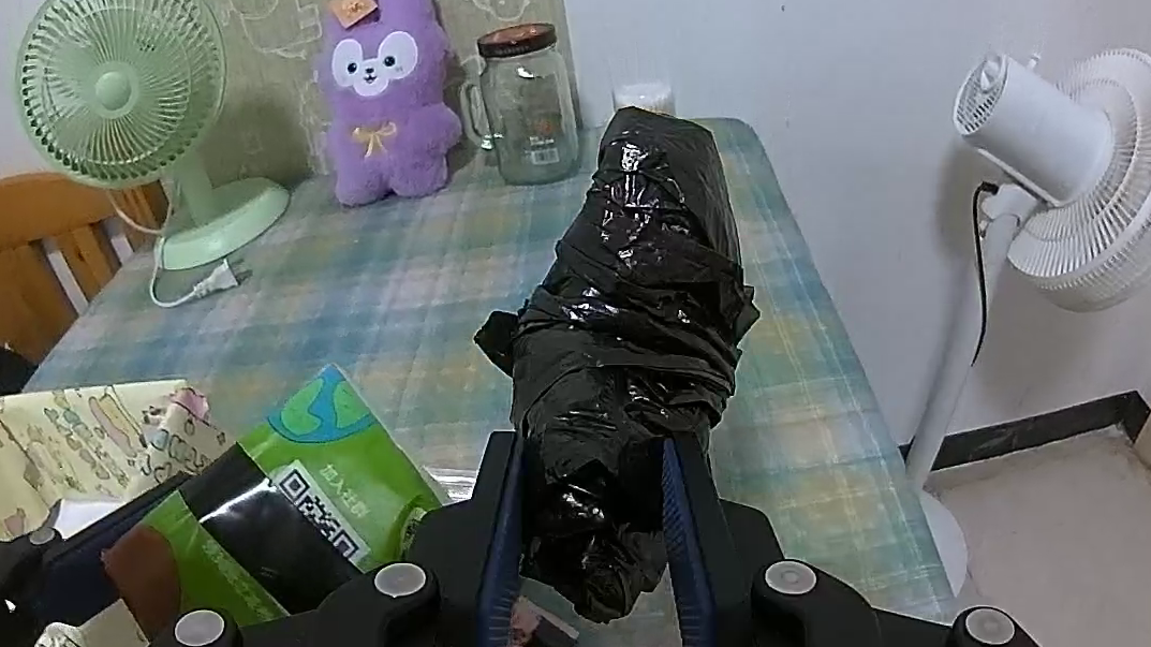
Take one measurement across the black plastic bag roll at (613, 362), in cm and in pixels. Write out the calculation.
Physical size ≈ 5.5 cm
Endpoints: (483, 324), (731, 398)
Size in the image = √((731 - 483)² + (398 - 324)²) = 259 px
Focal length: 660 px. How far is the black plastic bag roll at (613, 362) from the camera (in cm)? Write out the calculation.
Distance from the camera = focal length × physical size / size in the image = 660 × 5.5 / 259 = 14.0 cm
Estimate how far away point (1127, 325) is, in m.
0.898
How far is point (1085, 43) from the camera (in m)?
0.625
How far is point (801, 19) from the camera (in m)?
0.639
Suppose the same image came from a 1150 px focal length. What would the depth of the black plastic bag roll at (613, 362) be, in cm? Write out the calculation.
Distance from the camera = focal length × physical size / size in the image = 1150 × 5.5 / 259 = 24.4 cm
